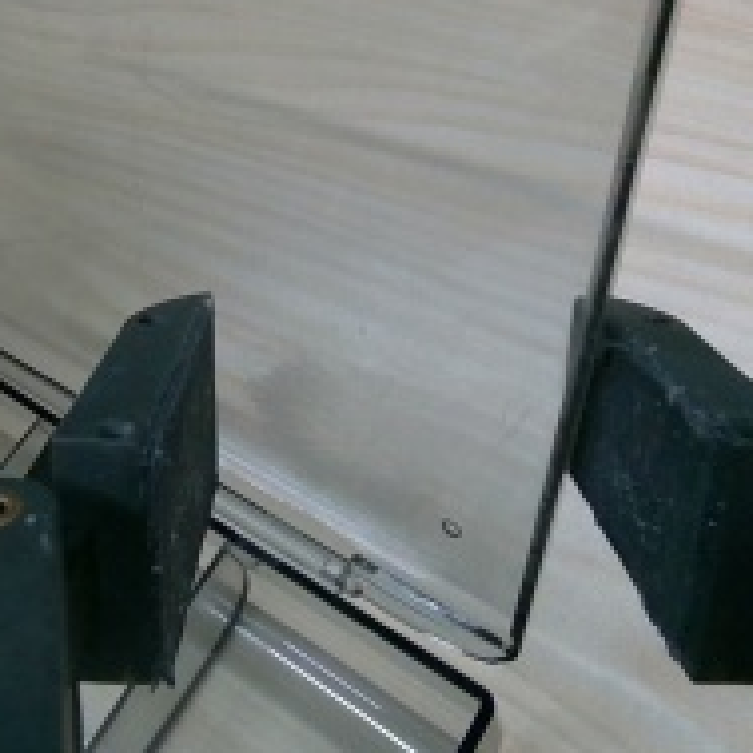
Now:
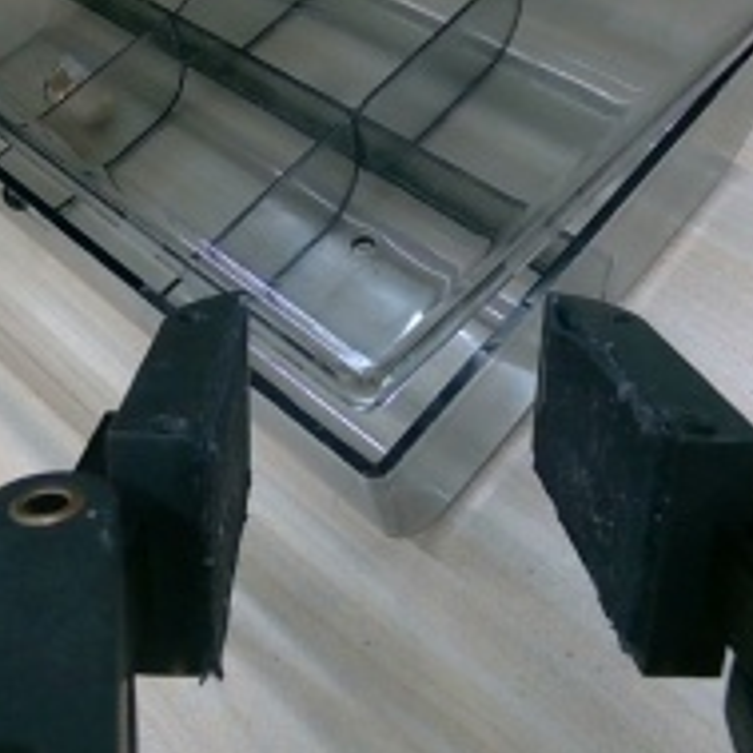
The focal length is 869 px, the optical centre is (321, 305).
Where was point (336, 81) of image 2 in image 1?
hidden
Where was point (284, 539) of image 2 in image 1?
out of view
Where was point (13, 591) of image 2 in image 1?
on the gripper
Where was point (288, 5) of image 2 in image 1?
hidden
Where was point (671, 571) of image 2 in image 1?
on the gripper
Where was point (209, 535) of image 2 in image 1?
on the gripper
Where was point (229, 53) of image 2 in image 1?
out of view
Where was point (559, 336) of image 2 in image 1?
on the gripper
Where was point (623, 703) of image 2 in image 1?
out of view
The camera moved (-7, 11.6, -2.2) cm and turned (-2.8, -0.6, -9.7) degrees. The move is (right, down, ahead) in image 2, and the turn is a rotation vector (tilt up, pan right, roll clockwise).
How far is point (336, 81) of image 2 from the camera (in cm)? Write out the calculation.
Match in image 1: hidden, so can't triangulate
Estimated depth ≈ 22.3 cm
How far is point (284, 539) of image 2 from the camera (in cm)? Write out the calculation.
Match in image 1: out of view, so can't triangulate
Estimated depth ≈ 16.3 cm
